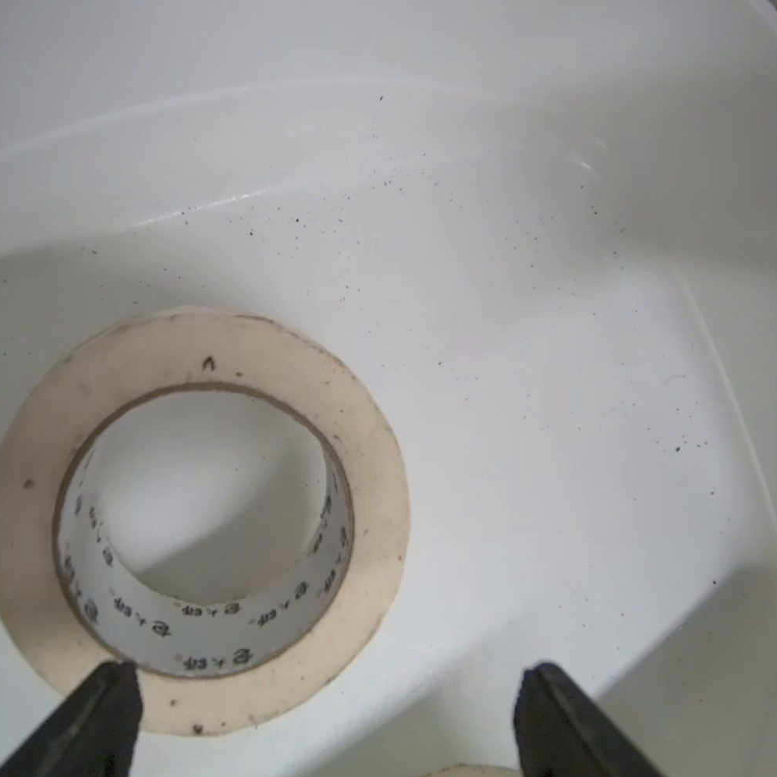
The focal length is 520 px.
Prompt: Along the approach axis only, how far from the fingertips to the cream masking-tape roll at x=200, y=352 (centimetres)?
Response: 5.3

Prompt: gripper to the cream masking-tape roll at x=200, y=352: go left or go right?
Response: left

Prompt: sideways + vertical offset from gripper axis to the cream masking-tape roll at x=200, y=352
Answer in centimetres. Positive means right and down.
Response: (-3.4, -4.0)

